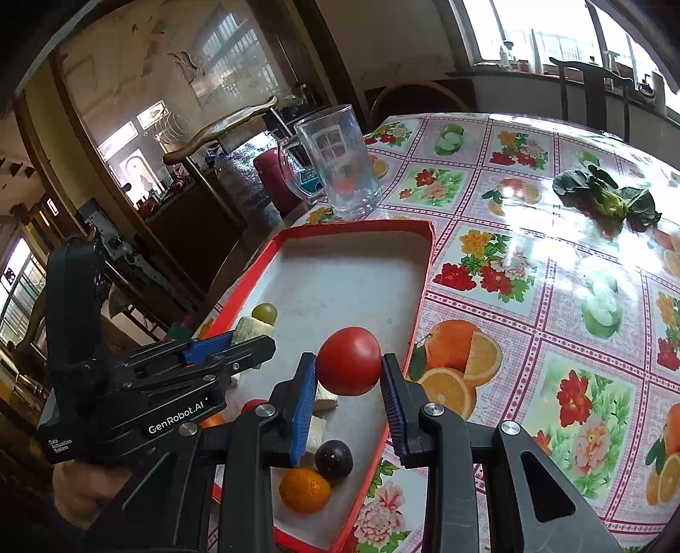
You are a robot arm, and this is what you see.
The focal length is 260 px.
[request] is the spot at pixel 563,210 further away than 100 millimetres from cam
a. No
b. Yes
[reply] b
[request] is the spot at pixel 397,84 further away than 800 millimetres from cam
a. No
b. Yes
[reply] b
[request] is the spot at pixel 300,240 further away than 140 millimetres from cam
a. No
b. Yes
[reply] b
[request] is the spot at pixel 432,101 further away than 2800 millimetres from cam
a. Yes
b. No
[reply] b
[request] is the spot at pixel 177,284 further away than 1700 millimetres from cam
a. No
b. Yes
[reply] a
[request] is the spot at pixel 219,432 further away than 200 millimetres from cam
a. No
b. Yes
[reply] a
